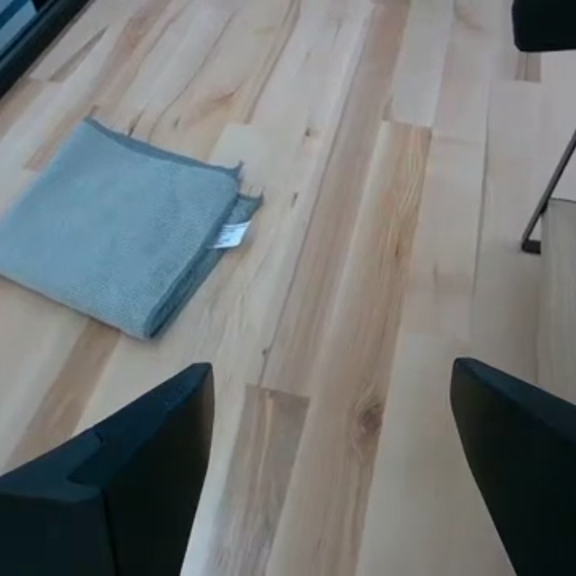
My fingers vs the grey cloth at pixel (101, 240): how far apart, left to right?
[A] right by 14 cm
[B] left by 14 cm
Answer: [B]
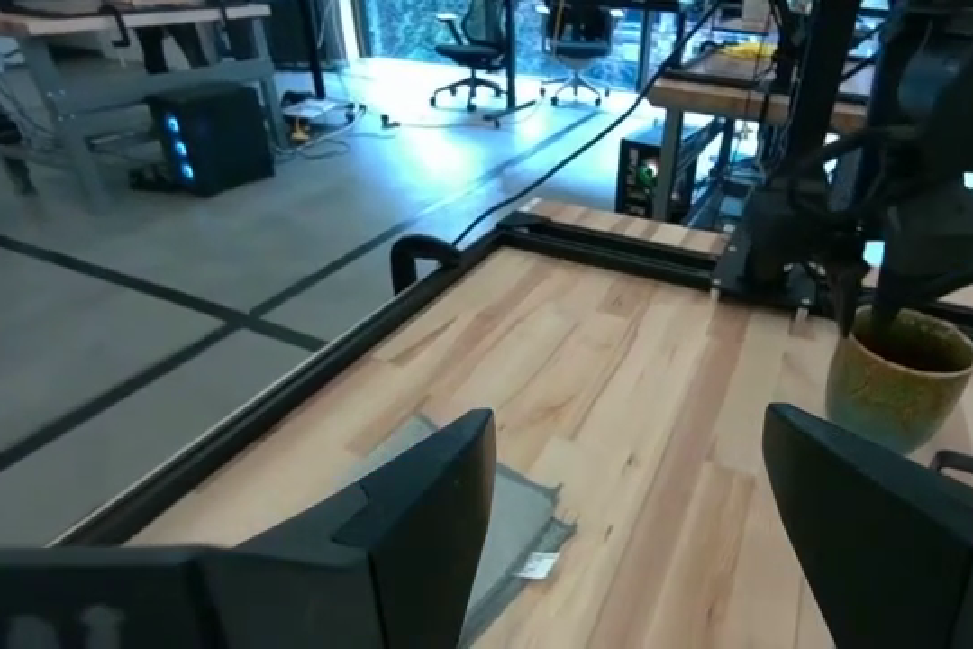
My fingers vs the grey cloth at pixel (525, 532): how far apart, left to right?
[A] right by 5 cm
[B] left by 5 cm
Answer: [B]
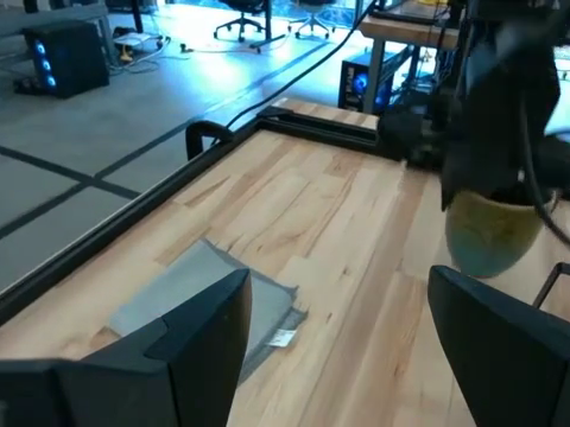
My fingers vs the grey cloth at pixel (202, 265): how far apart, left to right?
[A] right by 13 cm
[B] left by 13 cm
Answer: [B]
